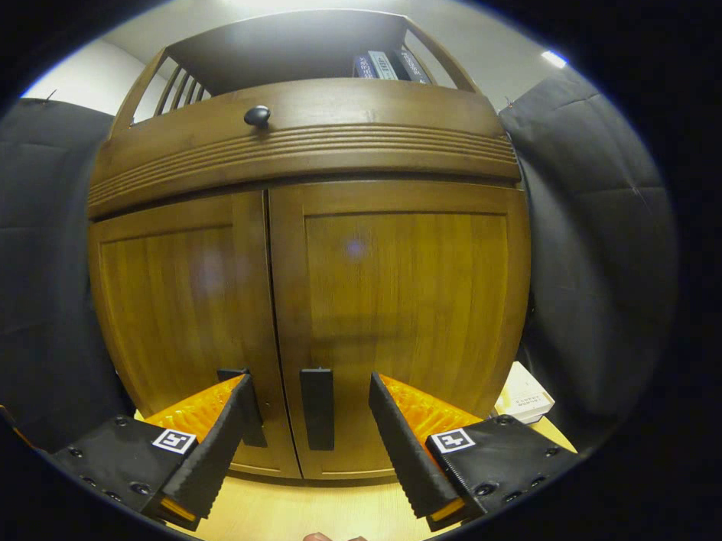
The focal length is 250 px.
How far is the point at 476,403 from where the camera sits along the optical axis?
0.267m

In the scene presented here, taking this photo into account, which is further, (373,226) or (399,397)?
(373,226)

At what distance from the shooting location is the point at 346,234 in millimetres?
216

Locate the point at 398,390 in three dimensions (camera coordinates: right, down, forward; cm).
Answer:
(2.5, 7.8, 12.6)

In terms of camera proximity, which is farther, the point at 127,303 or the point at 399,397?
the point at 127,303

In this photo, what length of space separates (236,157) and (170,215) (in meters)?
0.099

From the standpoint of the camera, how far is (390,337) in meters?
0.235

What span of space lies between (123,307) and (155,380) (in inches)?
4.97

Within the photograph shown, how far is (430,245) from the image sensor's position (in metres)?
0.225

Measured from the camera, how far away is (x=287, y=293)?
8.58 inches

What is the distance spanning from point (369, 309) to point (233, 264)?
138 millimetres

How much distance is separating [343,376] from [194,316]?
177 millimetres

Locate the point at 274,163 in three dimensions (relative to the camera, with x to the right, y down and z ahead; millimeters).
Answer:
(-77, -116, 200)

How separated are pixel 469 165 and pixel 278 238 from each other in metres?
0.213

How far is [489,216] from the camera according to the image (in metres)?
0.226

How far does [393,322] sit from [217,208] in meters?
0.213

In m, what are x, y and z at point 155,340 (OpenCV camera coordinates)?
(-0.244, 0.099, 0.207)

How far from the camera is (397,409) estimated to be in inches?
4.05

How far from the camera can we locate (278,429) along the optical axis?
9.47 inches

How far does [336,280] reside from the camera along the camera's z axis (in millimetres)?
221

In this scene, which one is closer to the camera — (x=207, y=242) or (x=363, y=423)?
(x=207, y=242)
